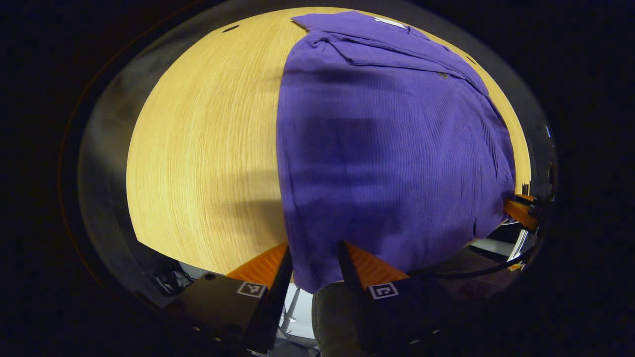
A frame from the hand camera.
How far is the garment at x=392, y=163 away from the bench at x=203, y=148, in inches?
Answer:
7.7 in
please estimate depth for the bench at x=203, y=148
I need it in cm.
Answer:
13.9 cm
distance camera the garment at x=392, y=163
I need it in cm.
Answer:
13.3 cm
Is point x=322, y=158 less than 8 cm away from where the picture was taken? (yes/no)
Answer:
no
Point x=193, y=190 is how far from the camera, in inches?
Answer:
5.4 in
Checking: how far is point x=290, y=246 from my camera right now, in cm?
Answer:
13.0 cm
